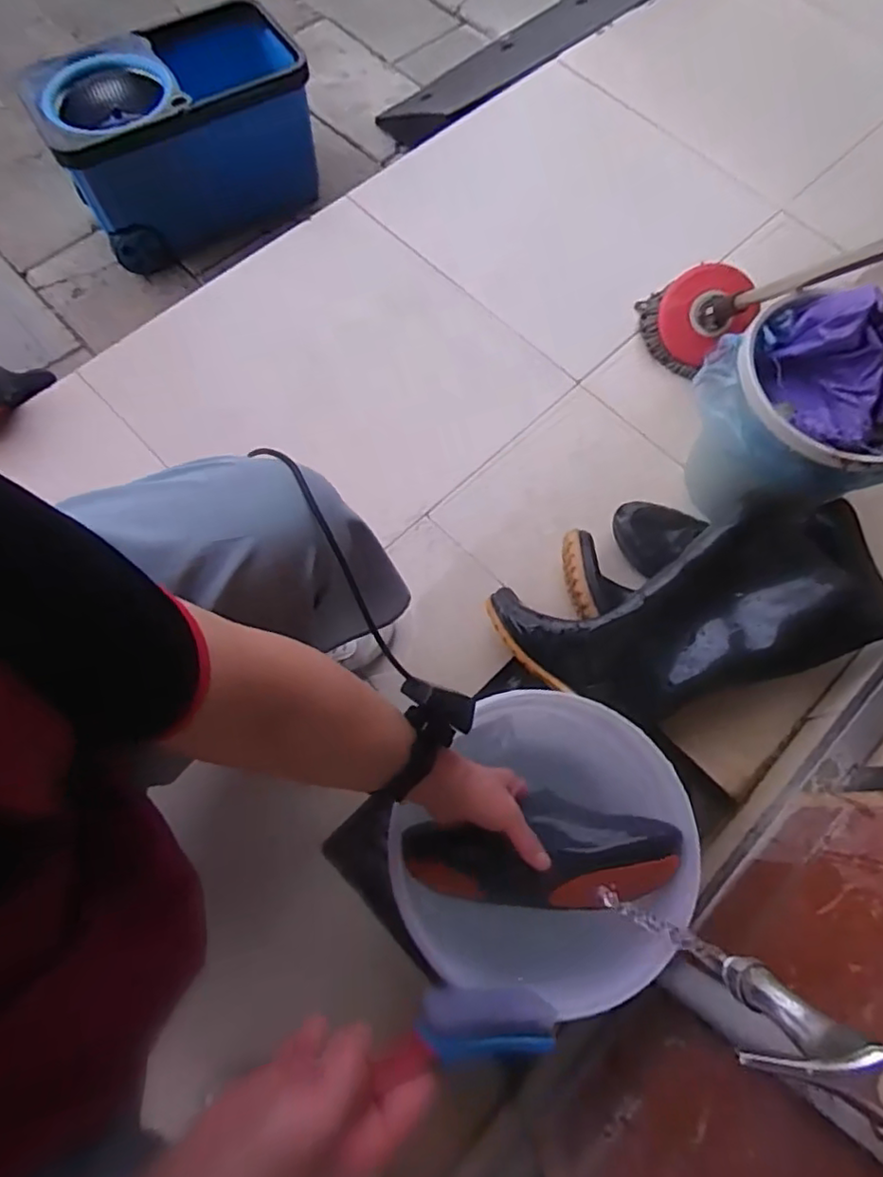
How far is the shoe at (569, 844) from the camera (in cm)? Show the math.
Edges: (402, 835), (679, 862)
Physical size parallel to the image plane ≈ 27.7 cm
Apparent size = √((679 − 402)² + (862 − 835)²) = 278 px
Focal length ≈ 630 px
Distance = focal length × physical size ÷ apparent size = 630 × 27.7 ÷ 278 = 62.8 cm
